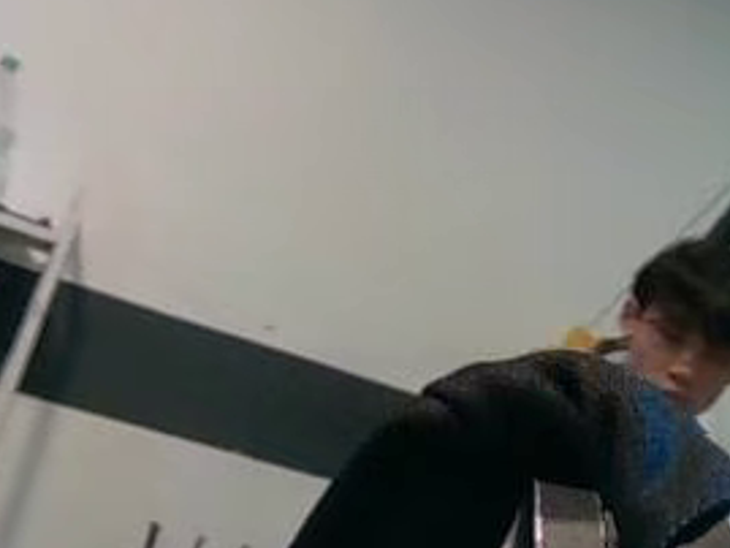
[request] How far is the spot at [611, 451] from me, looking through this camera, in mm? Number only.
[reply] 106
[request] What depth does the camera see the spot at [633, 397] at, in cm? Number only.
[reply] 11.3
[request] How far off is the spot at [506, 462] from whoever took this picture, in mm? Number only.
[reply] 109
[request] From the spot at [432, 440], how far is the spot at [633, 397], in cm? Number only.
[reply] 2.1
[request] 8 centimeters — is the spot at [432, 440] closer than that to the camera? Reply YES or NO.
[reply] NO
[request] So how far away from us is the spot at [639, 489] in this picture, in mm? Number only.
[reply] 100
